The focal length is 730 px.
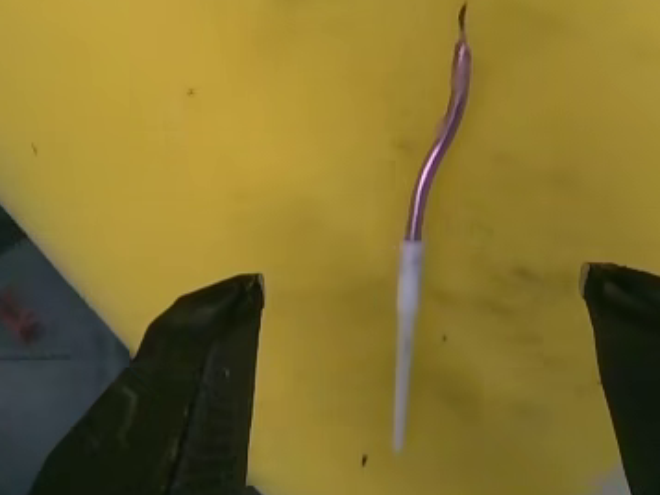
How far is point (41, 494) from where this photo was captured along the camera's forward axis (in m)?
0.065

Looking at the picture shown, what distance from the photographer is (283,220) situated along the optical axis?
13.8 cm

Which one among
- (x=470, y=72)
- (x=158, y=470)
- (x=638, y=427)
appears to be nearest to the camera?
(x=158, y=470)

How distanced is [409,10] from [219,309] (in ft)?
0.240

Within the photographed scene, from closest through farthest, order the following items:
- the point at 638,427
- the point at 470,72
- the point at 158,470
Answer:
1. the point at 158,470
2. the point at 638,427
3. the point at 470,72

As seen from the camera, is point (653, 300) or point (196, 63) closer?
point (653, 300)

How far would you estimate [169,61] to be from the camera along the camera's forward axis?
0.135 metres

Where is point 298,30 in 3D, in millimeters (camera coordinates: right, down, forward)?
(-6, -40, 133)

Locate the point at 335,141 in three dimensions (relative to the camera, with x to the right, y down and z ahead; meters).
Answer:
(0.001, -0.020, 0.135)

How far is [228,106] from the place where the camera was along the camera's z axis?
13.6cm

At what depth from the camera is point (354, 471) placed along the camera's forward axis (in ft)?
0.469

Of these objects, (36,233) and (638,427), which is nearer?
(638,427)

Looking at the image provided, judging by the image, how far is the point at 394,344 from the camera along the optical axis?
139 millimetres

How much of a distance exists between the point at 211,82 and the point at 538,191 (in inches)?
2.55

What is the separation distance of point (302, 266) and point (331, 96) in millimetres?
33

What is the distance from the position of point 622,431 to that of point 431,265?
0.166ft

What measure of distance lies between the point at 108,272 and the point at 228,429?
7.0 centimetres

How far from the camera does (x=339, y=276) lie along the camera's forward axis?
13.8cm

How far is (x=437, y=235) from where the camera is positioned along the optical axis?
136 millimetres

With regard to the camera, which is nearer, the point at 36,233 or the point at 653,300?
the point at 653,300

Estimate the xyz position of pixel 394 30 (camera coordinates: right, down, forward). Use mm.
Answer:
(12, -40, 132)

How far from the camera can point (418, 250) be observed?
13.5 cm
